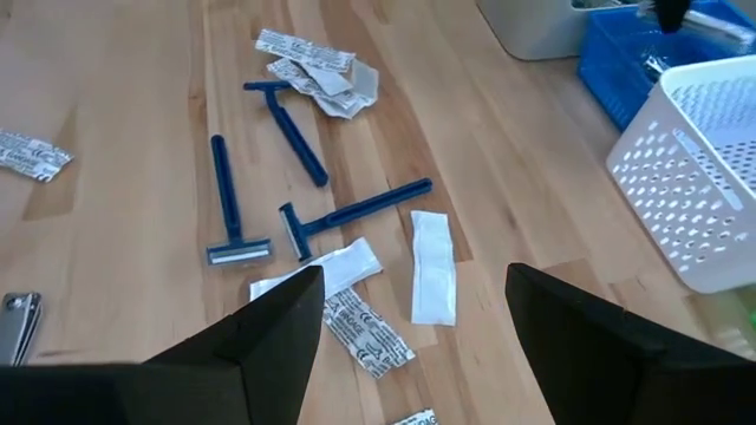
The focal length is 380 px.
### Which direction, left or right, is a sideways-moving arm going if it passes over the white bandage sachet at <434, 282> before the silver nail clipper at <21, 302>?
Left.

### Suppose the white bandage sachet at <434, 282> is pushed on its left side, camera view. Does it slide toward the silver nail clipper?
No.

